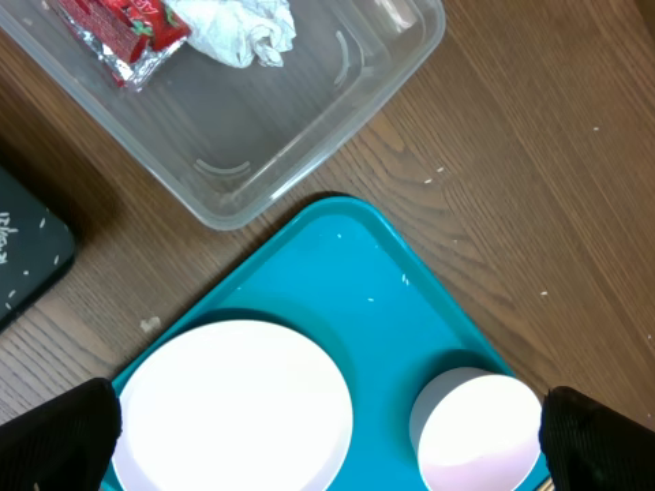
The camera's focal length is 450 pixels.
In the gripper's forward direction, the gap from the tips to the white napkin at pixel x=243, y=27 measures 0.24 metres.
The lateral and vertical move bringing the gripper in line with the white napkin at pixel x=243, y=27 is 0.06 metres left and 0.07 metres up.
From the hand's current position, the black tray at pixel x=40, y=247 is to the left.
The black tray at pixel x=40, y=247 lies ahead of the gripper tips, along the gripper axis, by 0.20 metres.
The remaining forward travel before the fingers are even with the teal tray at pixel x=335, y=280 is 0.25 metres.
